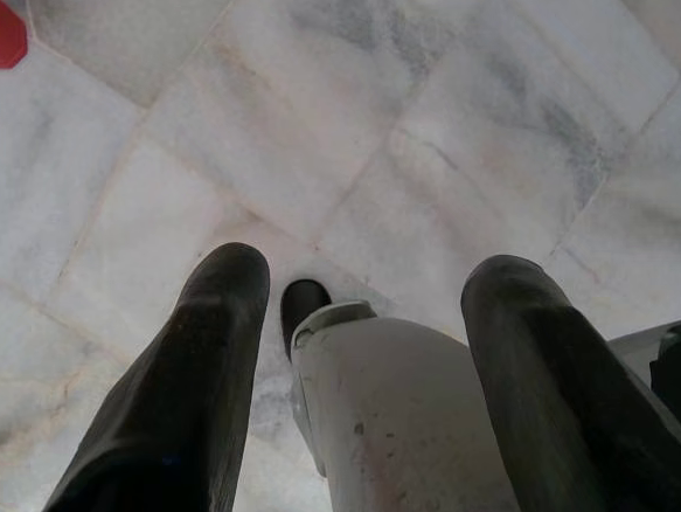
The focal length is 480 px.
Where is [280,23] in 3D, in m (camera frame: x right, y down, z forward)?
(-0.079, -0.306, 0.622)

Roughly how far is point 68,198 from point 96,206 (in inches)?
1.44

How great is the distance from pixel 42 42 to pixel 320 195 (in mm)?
404

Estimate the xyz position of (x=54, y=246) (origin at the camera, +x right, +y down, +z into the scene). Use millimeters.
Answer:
(-366, -13, 594)

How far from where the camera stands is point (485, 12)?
650mm

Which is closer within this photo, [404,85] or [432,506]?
[432,506]

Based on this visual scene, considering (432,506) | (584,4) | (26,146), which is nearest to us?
(432,506)

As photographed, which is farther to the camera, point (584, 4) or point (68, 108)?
point (584, 4)

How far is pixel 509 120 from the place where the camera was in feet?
2.142

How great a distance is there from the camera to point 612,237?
67.3 cm

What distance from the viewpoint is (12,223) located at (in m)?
0.590

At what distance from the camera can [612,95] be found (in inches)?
26.38

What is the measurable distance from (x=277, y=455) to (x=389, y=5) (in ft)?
2.031

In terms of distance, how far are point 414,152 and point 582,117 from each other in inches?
9.77

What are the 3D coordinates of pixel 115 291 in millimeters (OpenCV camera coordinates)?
(-290, 46, 600)

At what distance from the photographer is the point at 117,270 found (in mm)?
600

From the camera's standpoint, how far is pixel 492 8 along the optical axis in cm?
65.1

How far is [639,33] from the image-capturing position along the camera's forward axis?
67.6 centimetres

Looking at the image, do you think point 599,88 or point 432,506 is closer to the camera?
point 432,506

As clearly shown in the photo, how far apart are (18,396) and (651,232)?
2.908 ft

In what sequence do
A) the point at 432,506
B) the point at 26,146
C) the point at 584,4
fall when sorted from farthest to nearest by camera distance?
1. the point at 584,4
2. the point at 26,146
3. the point at 432,506

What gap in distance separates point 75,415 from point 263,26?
0.560m

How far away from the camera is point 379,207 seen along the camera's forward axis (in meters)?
0.632
